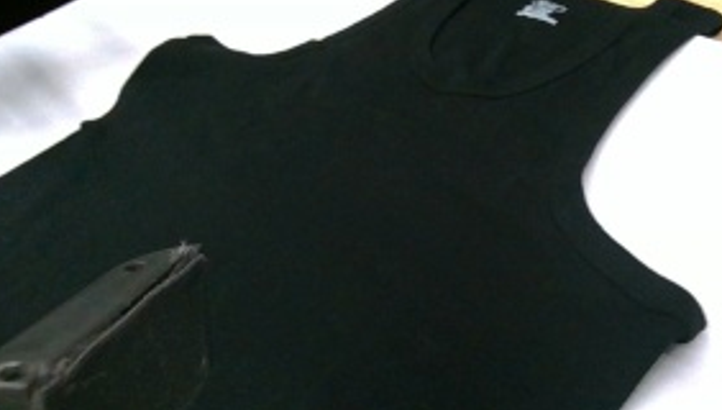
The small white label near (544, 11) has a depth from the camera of 14.7in.
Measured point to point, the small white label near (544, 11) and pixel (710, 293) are 9.2in apart.
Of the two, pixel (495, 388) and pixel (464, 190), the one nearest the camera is pixel (495, 388).
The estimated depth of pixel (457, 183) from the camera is 11.2in.
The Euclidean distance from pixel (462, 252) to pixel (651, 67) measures 6.6in.
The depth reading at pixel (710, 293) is 8.4in.
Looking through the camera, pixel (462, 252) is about 10.1in away.
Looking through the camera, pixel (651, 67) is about 12.2in away.
